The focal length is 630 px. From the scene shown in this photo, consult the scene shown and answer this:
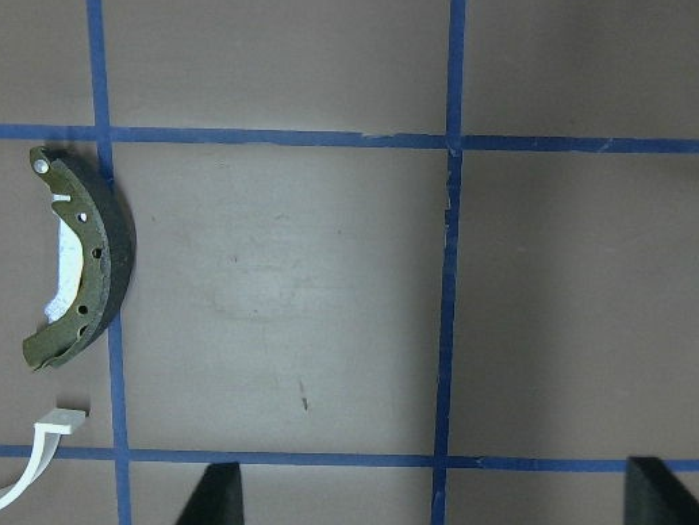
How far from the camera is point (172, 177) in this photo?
437 millimetres

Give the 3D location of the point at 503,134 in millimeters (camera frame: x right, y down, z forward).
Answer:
(105, -87, 419)

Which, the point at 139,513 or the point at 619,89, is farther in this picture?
the point at 139,513

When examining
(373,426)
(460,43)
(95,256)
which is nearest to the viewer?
(460,43)

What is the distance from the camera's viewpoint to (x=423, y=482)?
0.479 meters

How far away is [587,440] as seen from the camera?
46.6 centimetres

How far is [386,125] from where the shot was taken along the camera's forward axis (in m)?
0.422

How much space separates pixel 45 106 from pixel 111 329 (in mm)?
161

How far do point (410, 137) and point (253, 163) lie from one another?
0.356 ft

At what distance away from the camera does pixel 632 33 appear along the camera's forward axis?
0.401 metres

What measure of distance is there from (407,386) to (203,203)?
197 mm

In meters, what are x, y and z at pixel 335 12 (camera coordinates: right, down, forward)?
(-0.009, -0.163, 0.407)

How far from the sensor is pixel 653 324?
44.3 centimetres

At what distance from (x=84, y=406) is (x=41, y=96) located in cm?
22.4

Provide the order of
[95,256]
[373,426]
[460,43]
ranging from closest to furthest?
1. [460,43]
2. [95,256]
3. [373,426]

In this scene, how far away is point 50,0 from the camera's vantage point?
0.415 metres

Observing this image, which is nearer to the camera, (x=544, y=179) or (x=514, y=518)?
(x=544, y=179)

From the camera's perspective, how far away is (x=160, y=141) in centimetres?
43.2

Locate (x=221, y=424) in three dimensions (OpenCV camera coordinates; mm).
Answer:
(-95, 120, 476)

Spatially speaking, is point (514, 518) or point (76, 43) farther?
point (514, 518)

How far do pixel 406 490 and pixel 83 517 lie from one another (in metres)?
0.250

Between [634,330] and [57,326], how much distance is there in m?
0.408

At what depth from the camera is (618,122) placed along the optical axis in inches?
16.28
